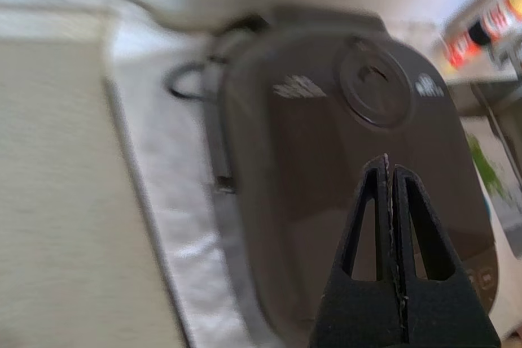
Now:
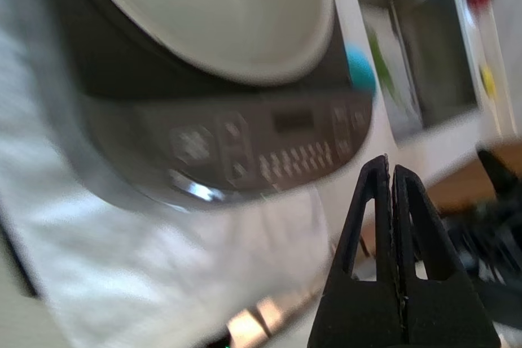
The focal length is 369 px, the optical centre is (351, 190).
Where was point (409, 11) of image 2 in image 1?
[507, 113]
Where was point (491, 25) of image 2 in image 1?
out of view
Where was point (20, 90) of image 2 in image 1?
[216, 274]
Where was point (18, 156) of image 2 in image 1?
[215, 328]
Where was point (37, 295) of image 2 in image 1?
out of view
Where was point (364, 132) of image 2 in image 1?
[495, 287]
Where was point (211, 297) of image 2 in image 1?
out of view
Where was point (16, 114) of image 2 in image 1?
[214, 294]
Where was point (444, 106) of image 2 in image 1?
out of view
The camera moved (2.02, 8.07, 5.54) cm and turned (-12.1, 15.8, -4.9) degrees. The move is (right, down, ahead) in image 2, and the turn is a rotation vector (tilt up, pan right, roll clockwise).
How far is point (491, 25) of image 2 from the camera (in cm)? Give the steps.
In image 1: out of view, so can't triangulate
Estimated depth ≈ 107.0 cm
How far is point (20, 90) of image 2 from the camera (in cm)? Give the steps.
In image 1: (216, 274)
Lens distortion: too large to triangulate
Estimated depth ≈ 31.8 cm
